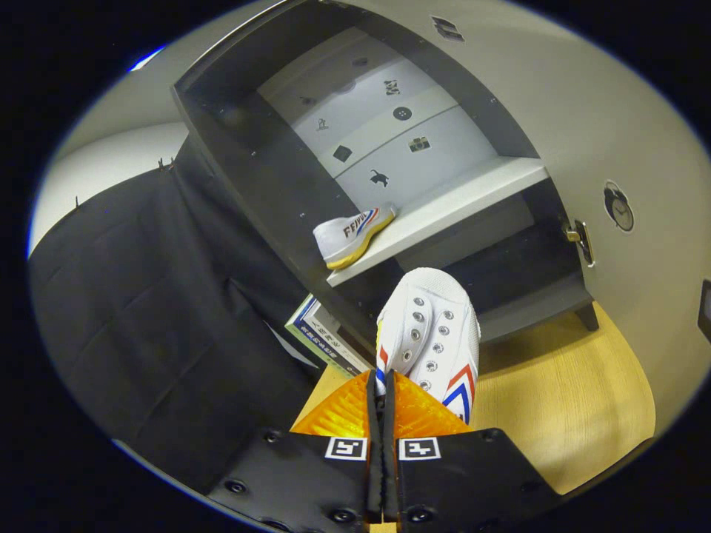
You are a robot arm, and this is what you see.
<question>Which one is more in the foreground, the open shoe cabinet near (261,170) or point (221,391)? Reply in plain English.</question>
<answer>In this photo, of the open shoe cabinet near (261,170) and point (221,391), the one closer to the camera is the open shoe cabinet near (261,170).</answer>
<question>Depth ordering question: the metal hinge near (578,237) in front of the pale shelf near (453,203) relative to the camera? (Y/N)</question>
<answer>Y</answer>
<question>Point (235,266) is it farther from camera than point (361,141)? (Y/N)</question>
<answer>Y</answer>
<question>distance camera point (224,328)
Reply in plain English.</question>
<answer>The estimated depth of point (224,328) from the camera is 29 inches.</answer>
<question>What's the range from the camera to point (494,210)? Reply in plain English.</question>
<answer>From the lens, point (494,210) is about 17 inches away.</answer>
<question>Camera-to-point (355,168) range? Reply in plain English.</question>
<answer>The camera sees point (355,168) at a depth of 19 inches.</answer>
